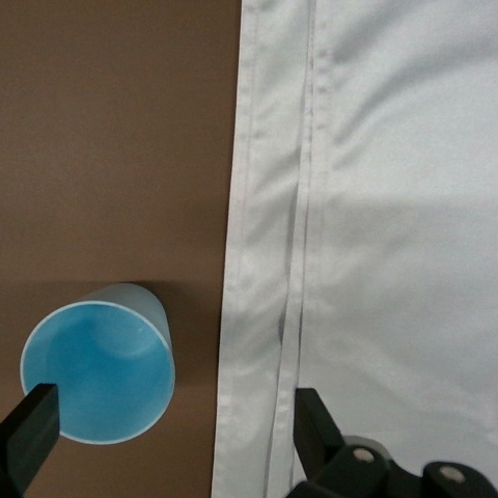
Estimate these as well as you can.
Prompt: Determine the left-right offset of the blue cup near (103, 347) from the fingertips.
Response: 0.059 meters to the left

Prompt: In the direction the gripper is pointing, how far off is the cloth near (378, 270)?
Response: 0.114 meters

Prompt: Which way, up or down in its own camera frame, should the end effector shift to point directly at the cloth near (378, 270)?
Response: up

Prompt: Relative to where the hand is now, is the cloth near (378, 270) left or right?
Response: right

Prompt: Measured only along the gripper's pointing direction, how far away from the fingertips is the blue cup near (103, 347)?
Response: 0.115 meters

